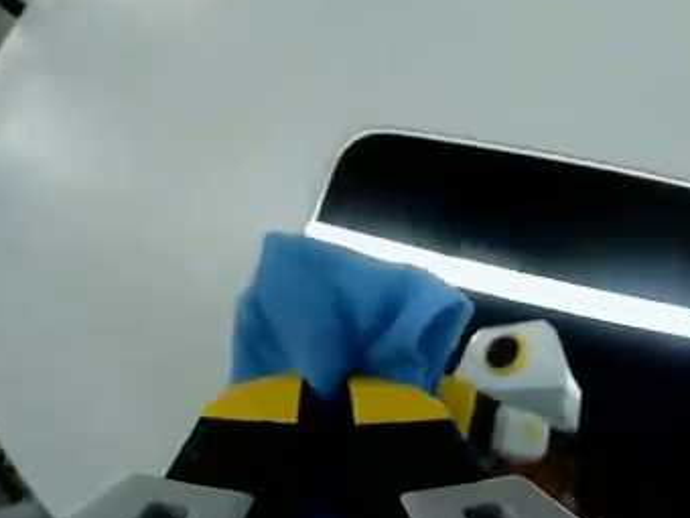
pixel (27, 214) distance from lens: 251mm
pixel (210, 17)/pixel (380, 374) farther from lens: Pixel (210, 17)
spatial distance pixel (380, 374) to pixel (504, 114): 103mm
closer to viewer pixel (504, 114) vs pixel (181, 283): Pixel (504, 114)
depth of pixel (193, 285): 178mm
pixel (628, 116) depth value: 127mm
